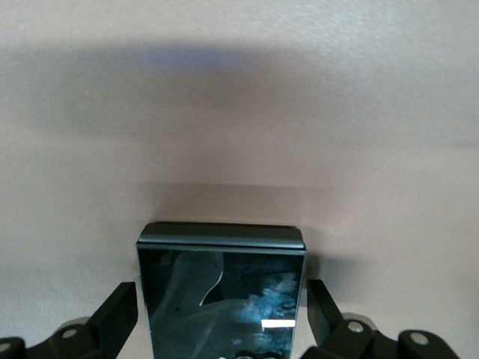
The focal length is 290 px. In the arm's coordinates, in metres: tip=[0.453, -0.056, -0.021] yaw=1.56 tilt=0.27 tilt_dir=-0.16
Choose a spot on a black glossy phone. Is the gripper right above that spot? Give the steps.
Black glossy phone: at (221, 299)
Spot straight below the gripper: (222, 286)
Error right in the image ≈ 0.004 m
Error up in the image ≈ 0.018 m, ignoring height (the point only appears below the landing spot because of the viewpoint)
Image right, in the arm's axes = (cos(yaw), sin(yaw)) = (cos(1.56), sin(1.56)) = (0.011, 1.000)
Image up, in the arm's axes = (-sin(yaw), cos(yaw)) = (-1.000, 0.011)
Move = error right · image right + error up · image up = 0.004 · (0.011, 1.000) + 0.018 · (-1.000, 0.011) = (-0.018, 0.004) m
Target = tip + move = (0.453, -0.056) + (-0.018, 0.004) = (0.435, -0.052) m
Distance to move = √((-0.018)² + 0.004²) = 0.018 m
Lined up (within 0.02 m)? 0.018 < 0.02, so yes
